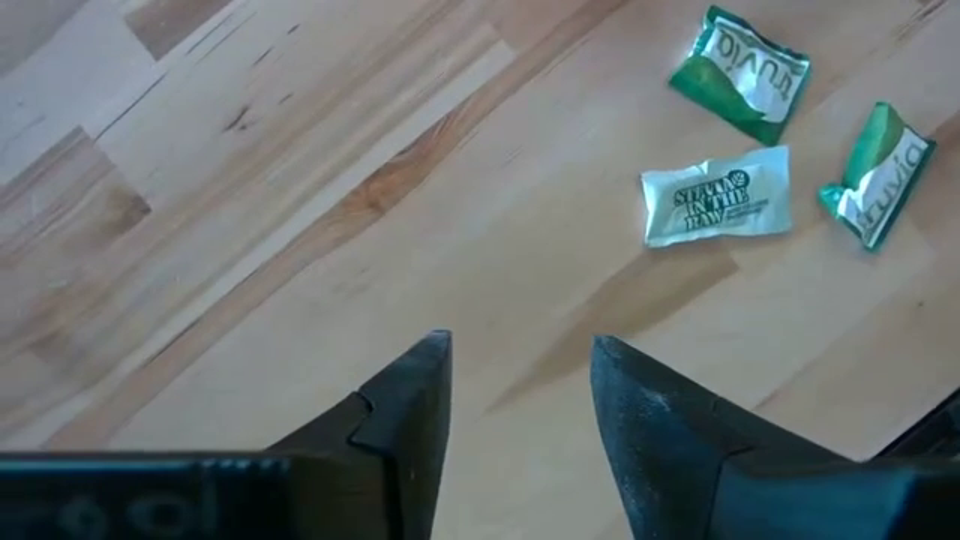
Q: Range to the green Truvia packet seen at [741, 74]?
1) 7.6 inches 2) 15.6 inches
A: 1
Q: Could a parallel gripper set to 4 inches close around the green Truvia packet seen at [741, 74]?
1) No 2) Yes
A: 2
